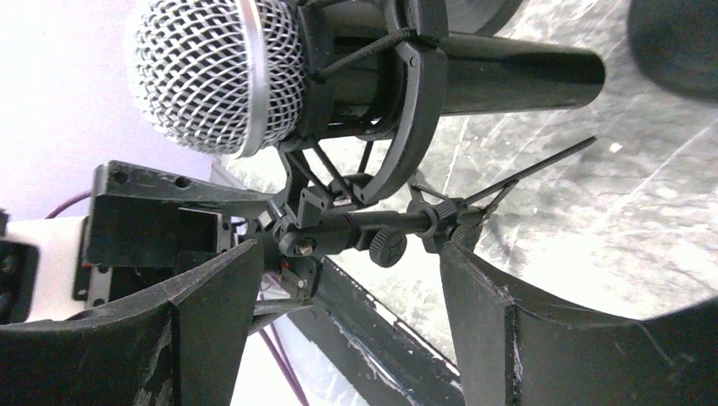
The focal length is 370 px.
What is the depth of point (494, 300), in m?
0.087
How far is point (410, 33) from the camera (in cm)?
9.7
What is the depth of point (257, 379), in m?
0.634
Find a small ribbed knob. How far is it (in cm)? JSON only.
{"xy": [387, 249], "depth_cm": 19.4}
